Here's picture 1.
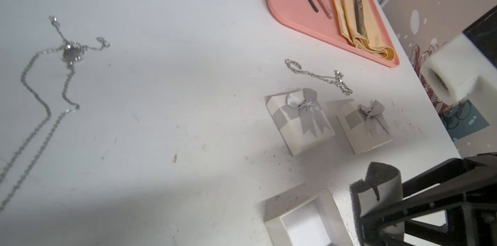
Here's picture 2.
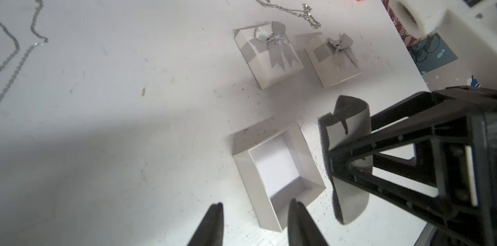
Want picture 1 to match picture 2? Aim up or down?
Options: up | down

down

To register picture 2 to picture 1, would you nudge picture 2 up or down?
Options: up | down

down

